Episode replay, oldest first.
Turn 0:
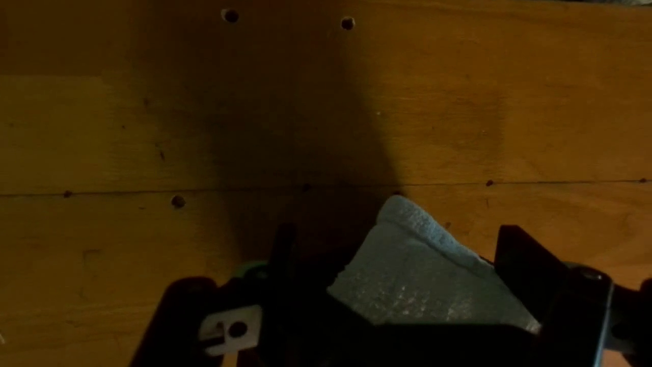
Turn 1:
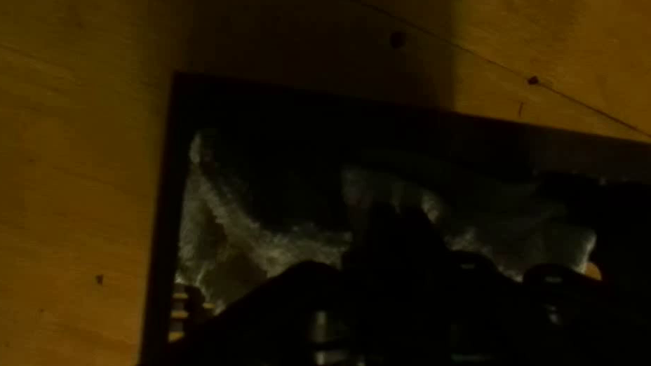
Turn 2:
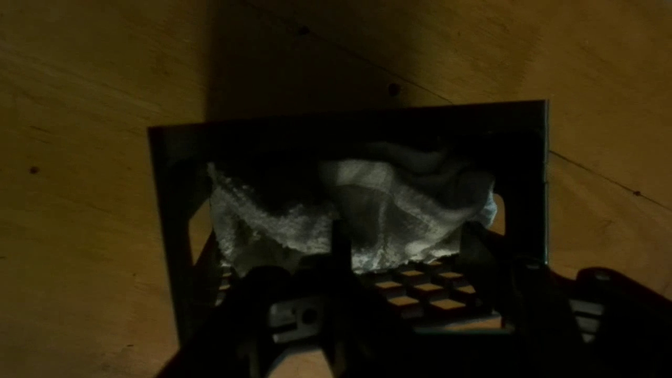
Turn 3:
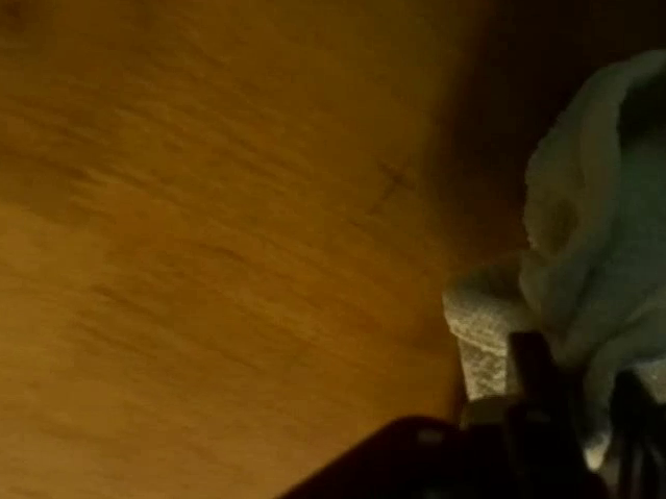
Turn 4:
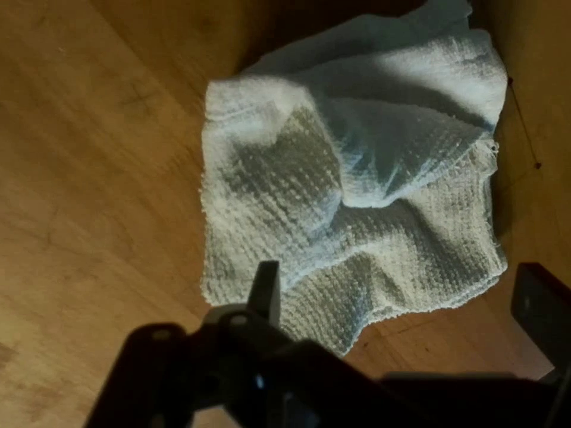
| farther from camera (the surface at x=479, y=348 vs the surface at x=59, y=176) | the surface at x=479, y=348 |
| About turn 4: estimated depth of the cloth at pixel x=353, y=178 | 17.4 cm |
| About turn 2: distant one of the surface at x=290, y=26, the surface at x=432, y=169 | the surface at x=290, y=26 |
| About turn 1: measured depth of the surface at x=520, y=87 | 26.9 cm |
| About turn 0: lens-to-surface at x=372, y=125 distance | 27.5 cm |
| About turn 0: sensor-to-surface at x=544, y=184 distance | 30.6 cm |
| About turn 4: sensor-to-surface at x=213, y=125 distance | 16.8 cm |
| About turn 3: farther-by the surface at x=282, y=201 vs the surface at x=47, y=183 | 2.9 cm |
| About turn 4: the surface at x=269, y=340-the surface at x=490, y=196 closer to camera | the surface at x=269, y=340 |
